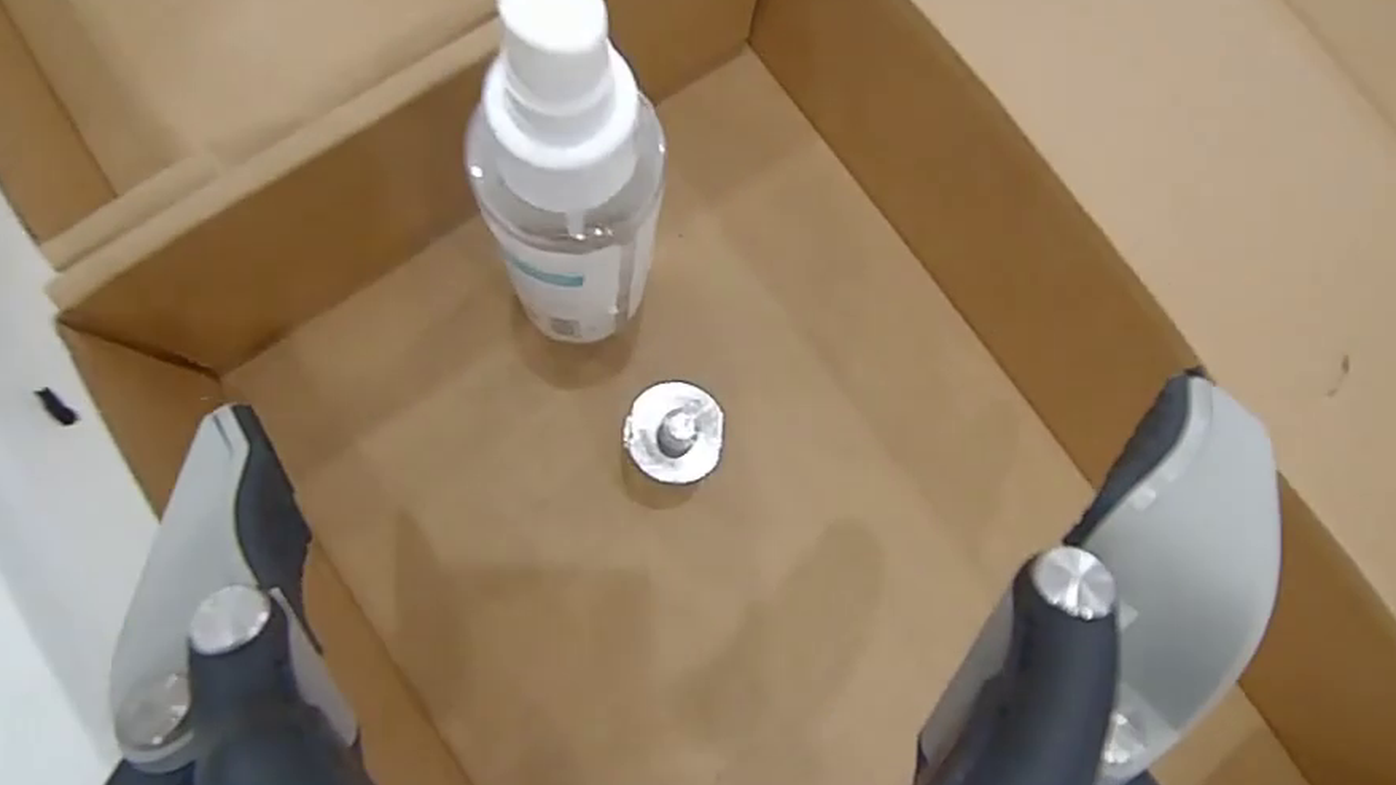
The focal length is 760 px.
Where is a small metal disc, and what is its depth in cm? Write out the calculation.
Position in the image: (674, 433)
Opposite edges: (674, 381), (674, 484)
Span in pixels = 484 − 381 = 103 px
Actual span ≈ 2.6 cm
Depth = focal length × actual span / span in pixels = 760 × 2.6 / 103 = 19.2 cm
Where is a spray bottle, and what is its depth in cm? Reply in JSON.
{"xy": [561, 183], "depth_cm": 13.3}
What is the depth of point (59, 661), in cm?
12.5
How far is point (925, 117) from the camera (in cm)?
21.5
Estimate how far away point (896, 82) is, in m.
0.22
